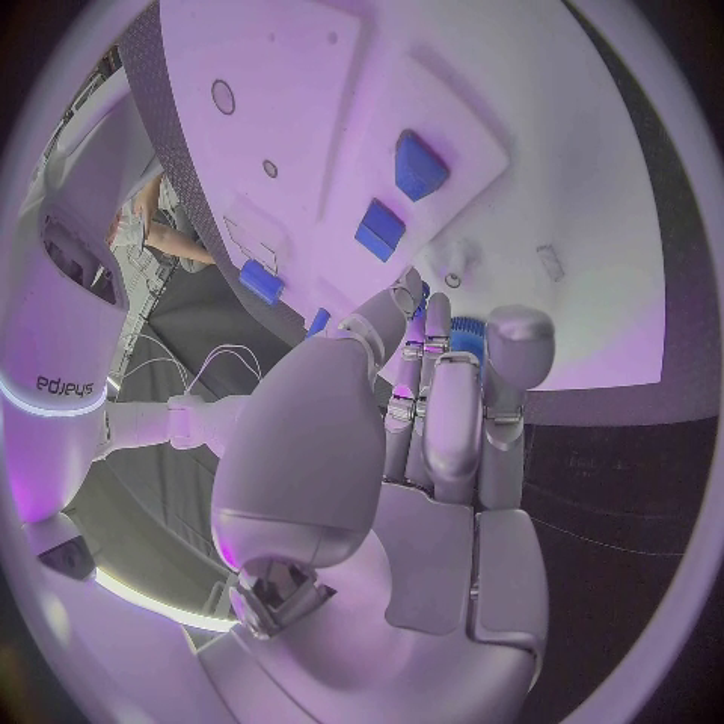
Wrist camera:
Can you tell how far the surface at 389,163 is from the camera in centimeters? Answer in JSON. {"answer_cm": 7.8}
What is the direct line distance between the surface at 389,269 and the surface at 213,166 in centimeters? Answer in JSON. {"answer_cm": 19.0}
What's the distance from my viewpoint to the surface at 490,294 in centimeters? Answer in JSON. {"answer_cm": 11.3}
Which is the more distant of the surface at 213,166 and the surface at 293,145? Answer in JSON. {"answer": "surface at 213,166"}
